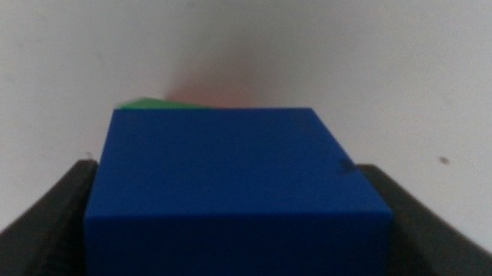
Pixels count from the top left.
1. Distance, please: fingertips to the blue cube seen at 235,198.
16 millimetres in a straight line.
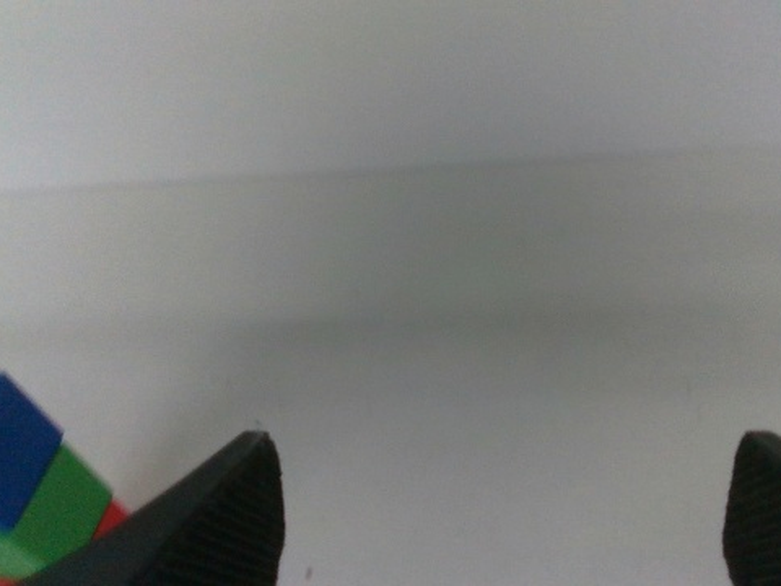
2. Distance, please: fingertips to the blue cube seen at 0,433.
298 millimetres in a straight line.
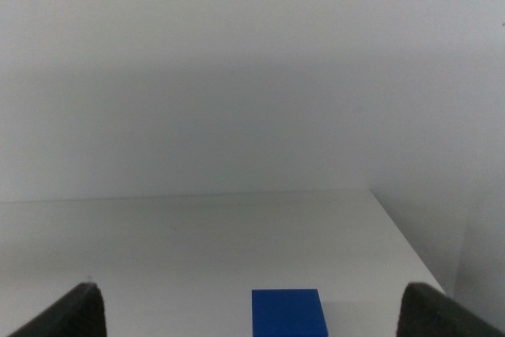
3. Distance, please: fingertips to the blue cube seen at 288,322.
217 millimetres in a straight line.
